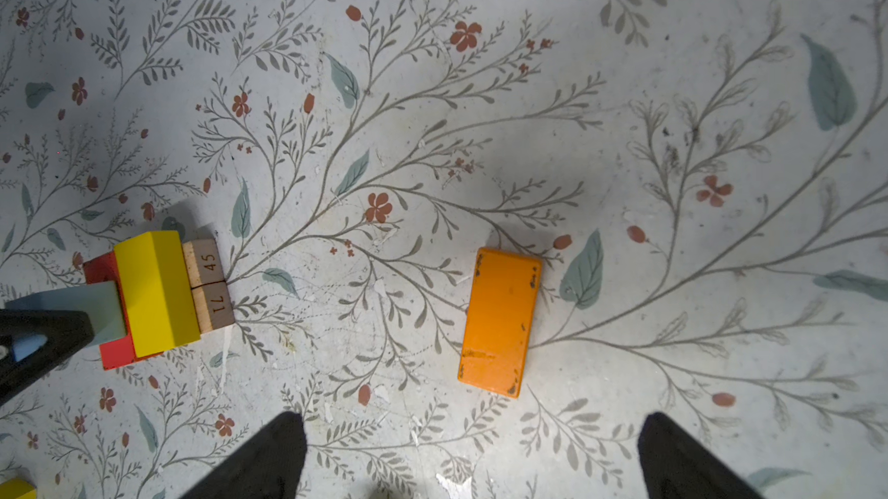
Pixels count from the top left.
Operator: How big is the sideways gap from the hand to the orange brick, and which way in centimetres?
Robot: Right by 1.3 centimeters.
